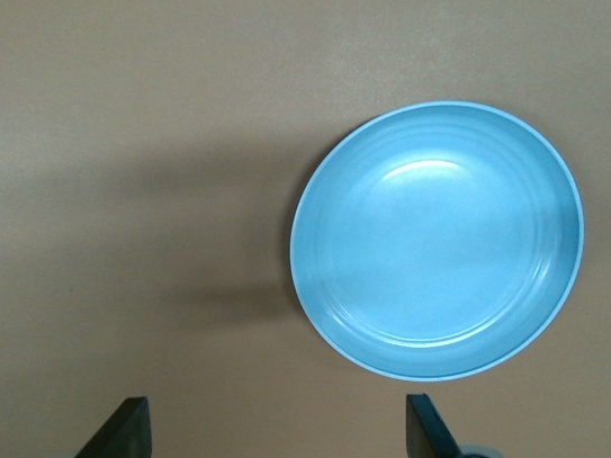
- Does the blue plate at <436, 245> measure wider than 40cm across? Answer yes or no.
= No
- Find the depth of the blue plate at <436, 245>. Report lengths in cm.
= 31.1
